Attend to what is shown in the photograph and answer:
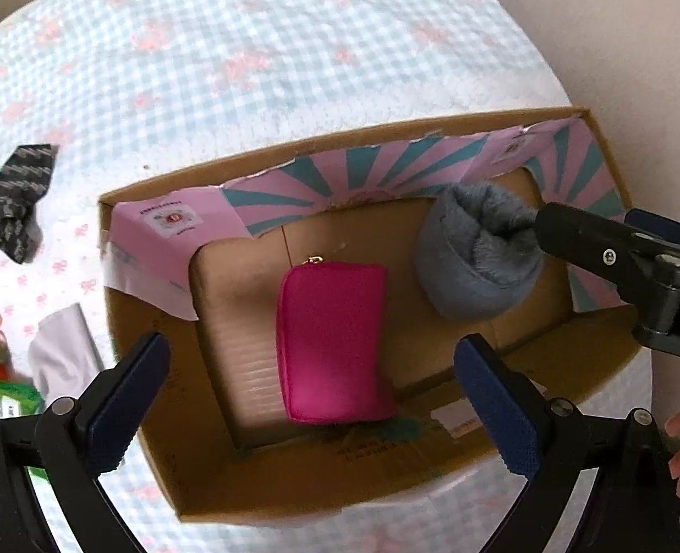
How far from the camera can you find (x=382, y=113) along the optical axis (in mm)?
231

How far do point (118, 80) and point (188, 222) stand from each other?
17.3cm

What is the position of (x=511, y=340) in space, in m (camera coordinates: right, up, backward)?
(0.134, -0.052, -0.238)

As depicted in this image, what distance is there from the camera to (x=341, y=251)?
23.0 centimetres

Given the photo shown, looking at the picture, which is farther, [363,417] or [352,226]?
[352,226]

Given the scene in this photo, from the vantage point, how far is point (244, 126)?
218mm

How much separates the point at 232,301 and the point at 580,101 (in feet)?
1.700

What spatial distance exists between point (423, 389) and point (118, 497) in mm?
241

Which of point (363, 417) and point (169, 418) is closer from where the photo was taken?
point (169, 418)

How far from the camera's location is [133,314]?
0.486ft

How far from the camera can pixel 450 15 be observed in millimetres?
259

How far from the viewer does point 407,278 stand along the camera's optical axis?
233 mm

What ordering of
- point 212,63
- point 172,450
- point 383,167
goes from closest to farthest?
point 172,450
point 383,167
point 212,63

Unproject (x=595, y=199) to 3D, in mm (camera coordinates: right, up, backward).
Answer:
(191, 51, -195)

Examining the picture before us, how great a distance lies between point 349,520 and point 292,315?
0.162 metres

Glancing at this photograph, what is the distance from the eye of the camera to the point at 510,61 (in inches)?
10.28

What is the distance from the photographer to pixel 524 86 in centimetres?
25.6
